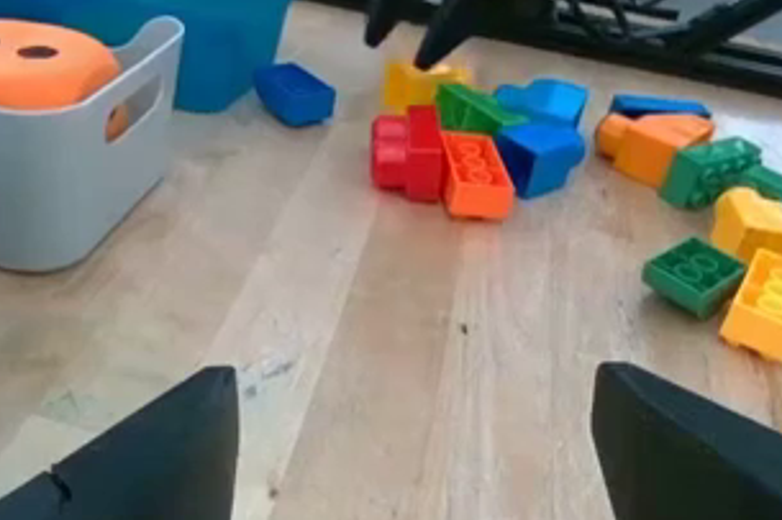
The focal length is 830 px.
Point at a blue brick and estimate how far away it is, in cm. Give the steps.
Location: (291, 88)
Edge pixels: (258, 72), (326, 117)
Span in pixels = √((326 − 258)² + (117 − 72)²) = 82 px
Physical span ≈ 5.4 cm
Distance from the camera = focal length × physical span / span in pixels = 830 × 5.4 / 82 = 54.7 cm
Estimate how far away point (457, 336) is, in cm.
37.2
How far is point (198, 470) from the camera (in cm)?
8.4
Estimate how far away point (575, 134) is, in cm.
49.0
